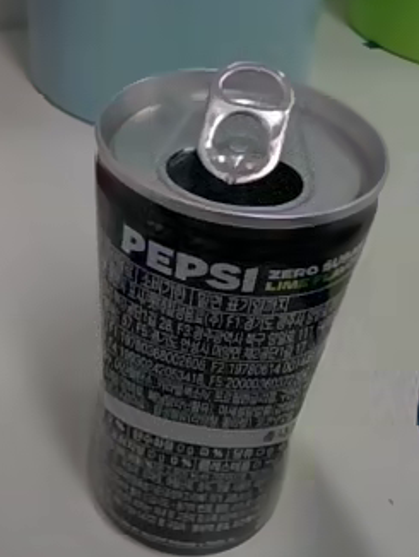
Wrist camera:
Taking depth into account, what's the distance between the spot at x=132, y=149 and the spot at x=385, y=260? Round it. Answer: 17 centimeters
the depth at the spot at x=318, y=376? Round it. Answer: 21 centimeters
Estimate how far from the lens the spot at x=385, y=260 is. Round it. Answer: 26 centimeters
Estimate how far from the lens the spot at x=132, y=149 is. Round it. Answer: 12 centimeters
Of the two, the spot at x=50, y=105 and the spot at x=337, y=469, which one is farther back? Answer: The spot at x=50, y=105
